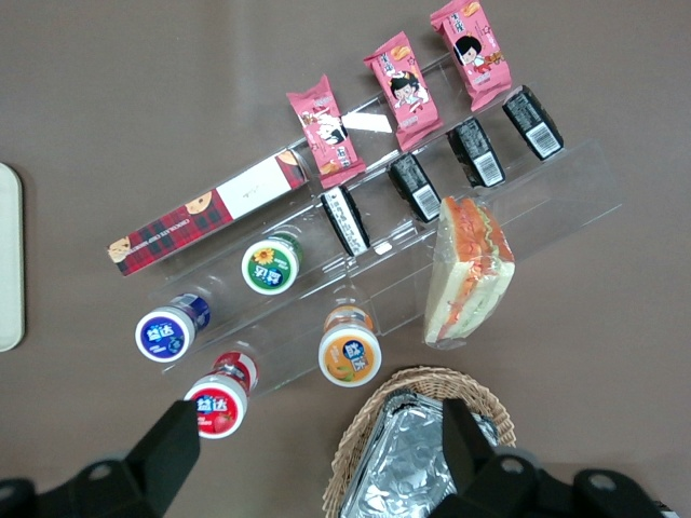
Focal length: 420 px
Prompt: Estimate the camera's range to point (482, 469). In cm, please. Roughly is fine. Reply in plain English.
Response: Seen from the camera, point (482, 469) lies at a depth of 9 cm.

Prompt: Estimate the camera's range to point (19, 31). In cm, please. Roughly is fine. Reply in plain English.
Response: Seen from the camera, point (19, 31) lies at a depth of 53 cm.

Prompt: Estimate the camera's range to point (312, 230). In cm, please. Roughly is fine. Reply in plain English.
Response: Seen from the camera, point (312, 230) lies at a depth of 56 cm.

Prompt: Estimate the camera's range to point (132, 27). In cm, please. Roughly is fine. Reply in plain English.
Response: Seen from the camera, point (132, 27) lies at a depth of 53 cm.

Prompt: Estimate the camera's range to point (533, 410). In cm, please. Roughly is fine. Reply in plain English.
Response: Seen from the camera, point (533, 410) lies at a depth of 62 cm.

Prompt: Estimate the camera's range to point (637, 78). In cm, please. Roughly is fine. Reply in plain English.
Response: Seen from the camera, point (637, 78) lies at a depth of 55 cm.

